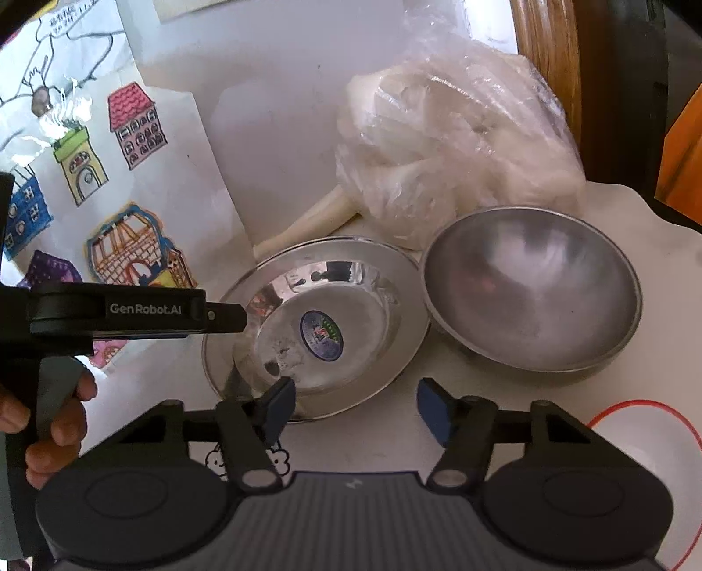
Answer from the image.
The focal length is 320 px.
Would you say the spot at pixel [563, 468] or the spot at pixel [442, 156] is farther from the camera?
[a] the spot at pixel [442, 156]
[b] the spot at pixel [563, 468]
[a]
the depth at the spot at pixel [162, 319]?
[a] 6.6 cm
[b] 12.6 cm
[b]
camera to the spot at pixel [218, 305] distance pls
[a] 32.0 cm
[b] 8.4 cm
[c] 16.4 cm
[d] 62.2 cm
[c]
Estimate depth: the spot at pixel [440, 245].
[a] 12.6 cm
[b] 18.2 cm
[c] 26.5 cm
[b]
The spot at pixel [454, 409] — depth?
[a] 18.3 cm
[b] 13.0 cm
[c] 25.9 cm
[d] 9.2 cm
[d]
